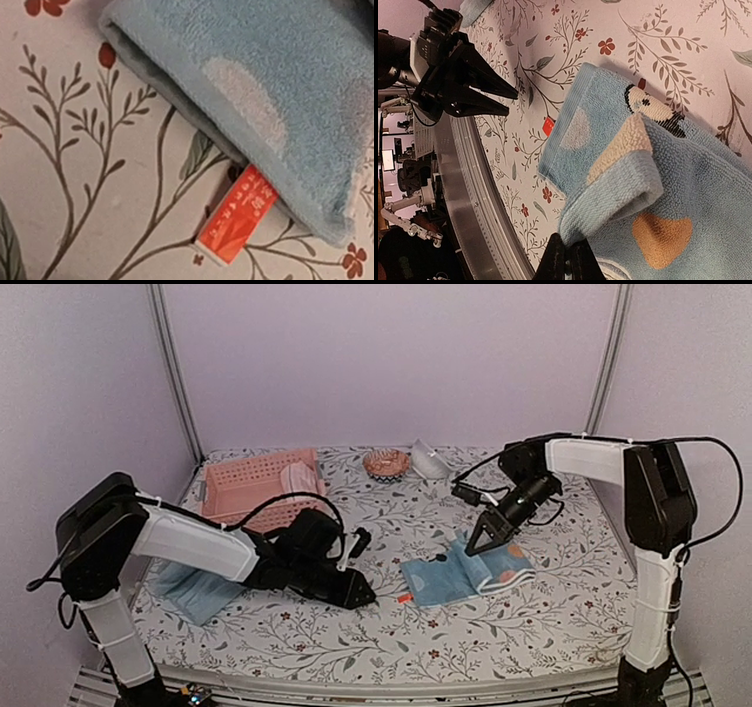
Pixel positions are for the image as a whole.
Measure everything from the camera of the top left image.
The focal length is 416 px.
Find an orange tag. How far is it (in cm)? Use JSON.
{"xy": [238, 214], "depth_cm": 14.1}
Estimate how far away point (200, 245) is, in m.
0.138
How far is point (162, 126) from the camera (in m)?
0.138
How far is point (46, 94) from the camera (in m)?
0.121
